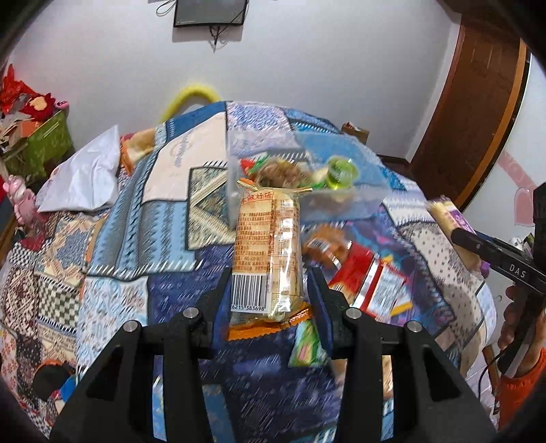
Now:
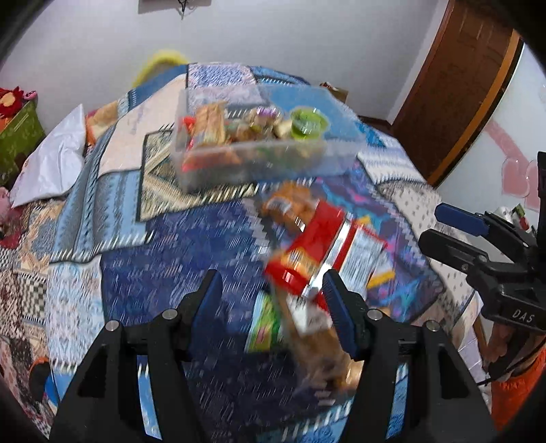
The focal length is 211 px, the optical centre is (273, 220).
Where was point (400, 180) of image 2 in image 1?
[418, 222]
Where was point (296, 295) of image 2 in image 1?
hidden
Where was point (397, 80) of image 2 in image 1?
[415, 117]
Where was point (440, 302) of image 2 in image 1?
[451, 328]
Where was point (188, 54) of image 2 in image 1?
[219, 87]
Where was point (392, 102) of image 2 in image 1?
[411, 139]
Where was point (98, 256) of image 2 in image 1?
[144, 277]
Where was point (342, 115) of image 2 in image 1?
[367, 161]
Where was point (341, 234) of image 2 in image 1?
[371, 271]
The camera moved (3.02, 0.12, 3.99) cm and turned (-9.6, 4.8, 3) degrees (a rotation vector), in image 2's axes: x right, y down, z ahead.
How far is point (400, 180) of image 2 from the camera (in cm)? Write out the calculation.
In image 1: (418, 222)
Lens distortion: too large to triangulate
Estimated depth ≈ 34.1 cm
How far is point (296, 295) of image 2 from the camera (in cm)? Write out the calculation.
In image 1: hidden, so can't triangulate
Estimated depth ≈ 15.0 cm
